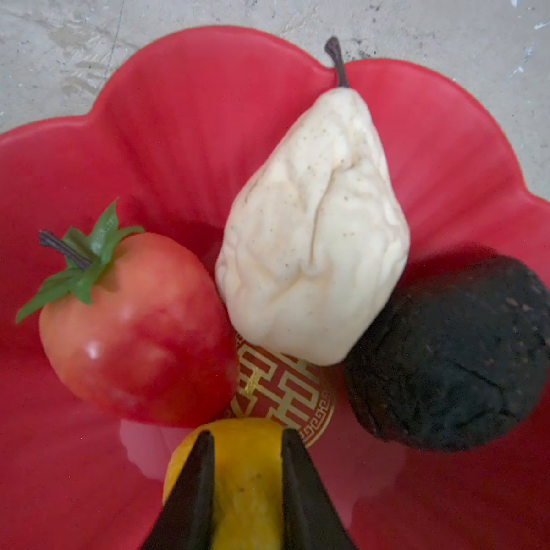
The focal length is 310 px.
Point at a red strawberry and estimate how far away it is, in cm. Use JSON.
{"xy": [138, 328], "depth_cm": 9.1}
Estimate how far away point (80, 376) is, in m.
0.092
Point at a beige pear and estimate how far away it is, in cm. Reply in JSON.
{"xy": [314, 238], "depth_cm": 9.0}
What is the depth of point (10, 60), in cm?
15.9
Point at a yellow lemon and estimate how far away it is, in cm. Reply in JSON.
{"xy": [247, 490], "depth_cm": 8.0}
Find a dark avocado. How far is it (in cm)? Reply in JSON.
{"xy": [457, 352], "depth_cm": 9.7}
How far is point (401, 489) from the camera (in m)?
0.138
